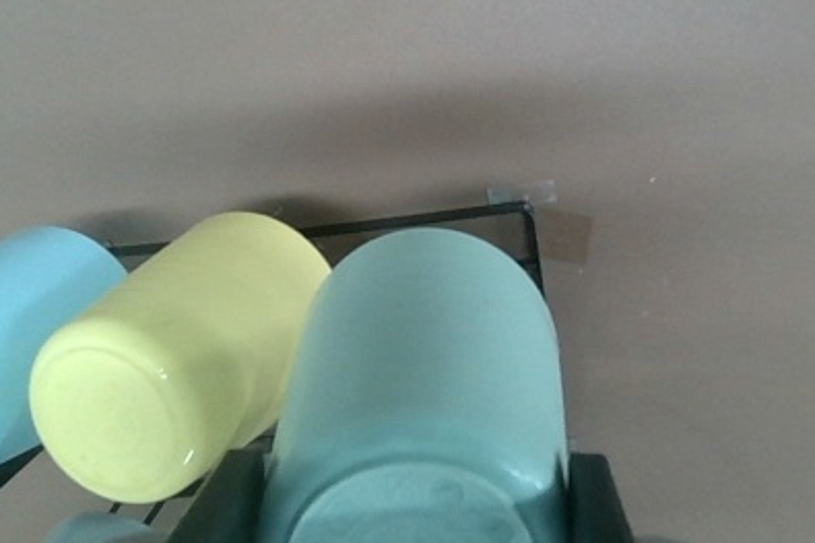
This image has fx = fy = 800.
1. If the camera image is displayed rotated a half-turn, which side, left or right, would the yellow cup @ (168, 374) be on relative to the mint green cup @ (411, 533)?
right
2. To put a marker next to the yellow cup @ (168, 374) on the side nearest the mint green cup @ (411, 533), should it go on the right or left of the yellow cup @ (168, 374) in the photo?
right
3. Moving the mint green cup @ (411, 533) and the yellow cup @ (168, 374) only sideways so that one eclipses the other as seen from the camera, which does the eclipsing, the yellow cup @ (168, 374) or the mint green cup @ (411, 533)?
the mint green cup
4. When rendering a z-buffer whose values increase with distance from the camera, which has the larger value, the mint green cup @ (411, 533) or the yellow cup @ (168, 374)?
the yellow cup
